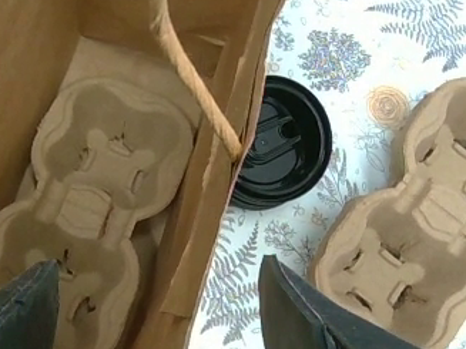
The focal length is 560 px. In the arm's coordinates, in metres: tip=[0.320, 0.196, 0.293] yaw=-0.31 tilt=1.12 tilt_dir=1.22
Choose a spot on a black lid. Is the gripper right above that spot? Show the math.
Black lid: pixel (285, 163)
Spot straight below the gripper: (135, 313)
Offset right in the picture ≈ 0.107 m
Offset up in the picture ≈ 0.109 m
Picture right, in the arm's axes = (cos(yaw), sin(yaw)) = (cos(-0.31), sin(-0.31)) = (0.952, -0.305)
Picture up, in the arm's axes = (-sin(yaw), cos(yaw)) = (0.305, 0.952)
Move = offset right * picture right + offset up * picture up = 0.107 * (0.952, -0.305) + 0.109 * (0.305, 0.952) = (0.135, 0.071) m
Target = tip + move = (0.320, 0.196) + (0.135, 0.071) = (0.455, 0.267) m
Distance to move = sqrt(0.135^2 + 0.071^2) = 0.153 m
Lined up (within 0.02 m)? 0.153 >= 0.02, so no
